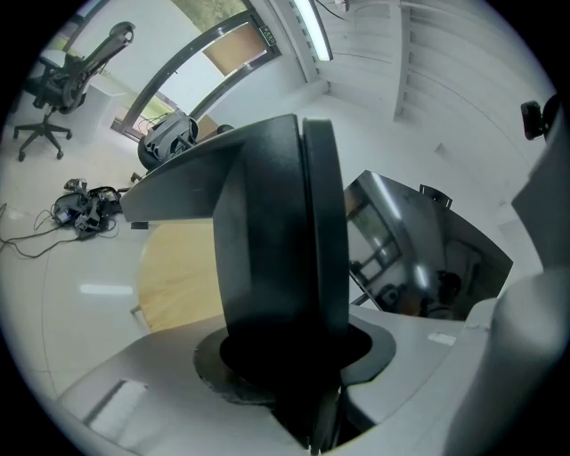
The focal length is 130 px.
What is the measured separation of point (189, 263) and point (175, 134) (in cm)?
95.3

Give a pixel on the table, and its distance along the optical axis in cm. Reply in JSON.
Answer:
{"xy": [178, 276], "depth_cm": 24.3}

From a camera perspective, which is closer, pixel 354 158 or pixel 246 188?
pixel 246 188

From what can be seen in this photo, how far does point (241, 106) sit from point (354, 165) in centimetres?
178.9

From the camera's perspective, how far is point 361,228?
2.574 feet

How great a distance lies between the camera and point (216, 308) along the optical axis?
10.56 inches

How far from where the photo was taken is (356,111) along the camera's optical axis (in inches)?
51.58

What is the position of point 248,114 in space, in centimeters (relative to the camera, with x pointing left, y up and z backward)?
(58.4, 170.4, -161.3)

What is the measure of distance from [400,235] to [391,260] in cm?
15.1

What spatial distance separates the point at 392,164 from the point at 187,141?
178.3 cm

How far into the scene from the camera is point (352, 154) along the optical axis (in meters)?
1.22

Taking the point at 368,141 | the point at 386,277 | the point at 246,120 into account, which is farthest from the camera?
the point at 246,120

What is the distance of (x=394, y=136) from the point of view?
1078mm

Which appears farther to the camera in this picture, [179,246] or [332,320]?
[179,246]

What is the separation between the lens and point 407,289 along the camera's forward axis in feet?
1.57

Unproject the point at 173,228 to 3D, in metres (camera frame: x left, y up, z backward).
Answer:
(0.320, 0.000, -0.313)

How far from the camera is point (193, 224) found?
1.305ft

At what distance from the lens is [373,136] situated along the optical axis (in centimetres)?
117.0
